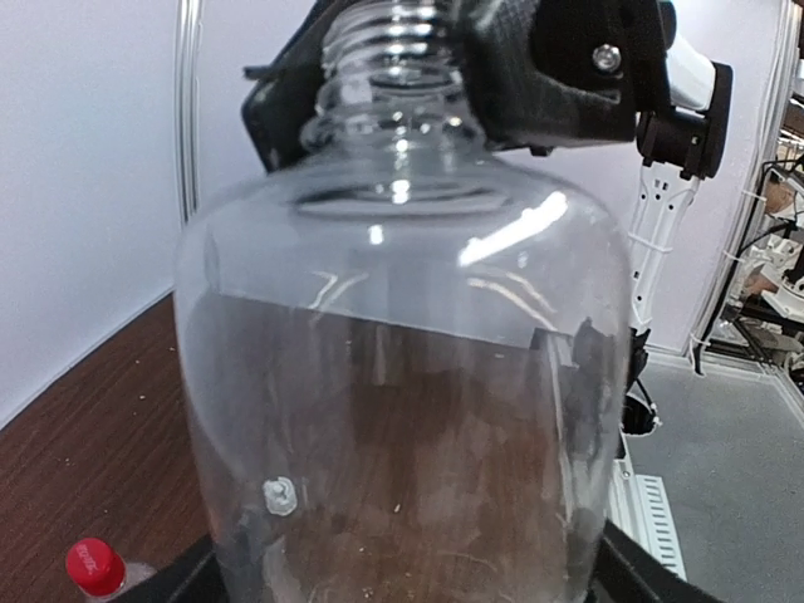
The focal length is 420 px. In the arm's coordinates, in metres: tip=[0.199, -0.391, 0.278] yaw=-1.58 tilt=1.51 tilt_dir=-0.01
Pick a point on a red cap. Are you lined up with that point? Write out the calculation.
Red cap: pixel (96, 568)
Spot straight below the gripper: (417, 533)
Offset right in the image ≈ -0.156 m
Offset up in the image ≈ 0.010 m, ignoring height (the point only appears below the landing spot because of the viewpoint)
Image right, in the arm's axes = (cos(yaw), sin(yaw)) = (cos(-1.58), sin(-1.58)) = (-0.009, -1.000)
Image up, in the arm's axes = (-sin(yaw), cos(yaw)) = (1.000, -0.009)
Move = offset right * image right + offset up * image up = -0.156 * (-0.009, -1.000) + 0.010 * (1.000, -0.009) = (0.011, 0.156) m
New position = tip + move = (0.199, -0.391) + (0.011, 0.156) = (0.210, -0.235) m
Length of the move = sqrt(0.011^2 + 0.156^2) = 0.156 m
Lined up (within 0.02 m)? 0.156 >= 0.02, so no
